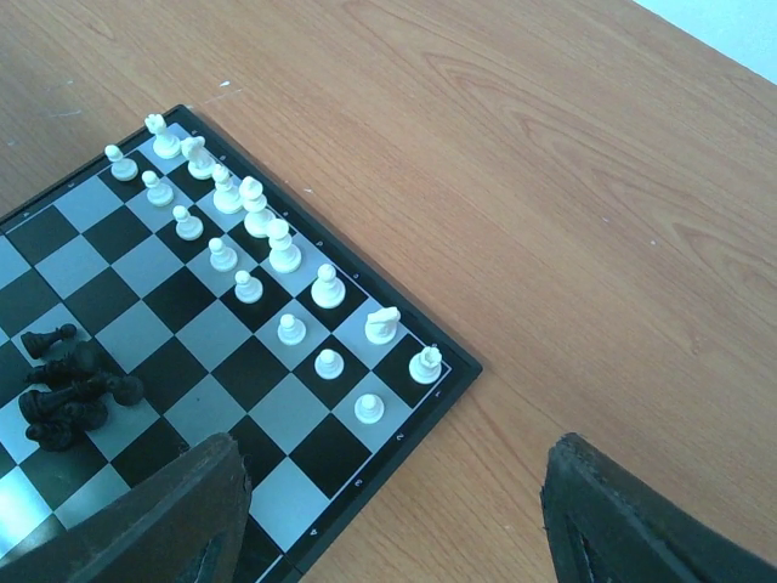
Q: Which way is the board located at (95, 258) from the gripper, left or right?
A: Left
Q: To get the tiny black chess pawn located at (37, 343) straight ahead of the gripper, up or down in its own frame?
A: Down
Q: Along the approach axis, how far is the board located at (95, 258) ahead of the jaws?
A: 191 millimeters
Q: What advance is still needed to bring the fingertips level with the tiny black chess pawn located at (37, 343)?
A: 139 millimeters
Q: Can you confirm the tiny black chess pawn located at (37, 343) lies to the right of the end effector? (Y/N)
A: N
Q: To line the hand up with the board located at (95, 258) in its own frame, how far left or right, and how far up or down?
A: Left 182 millimeters; down 34 millimeters
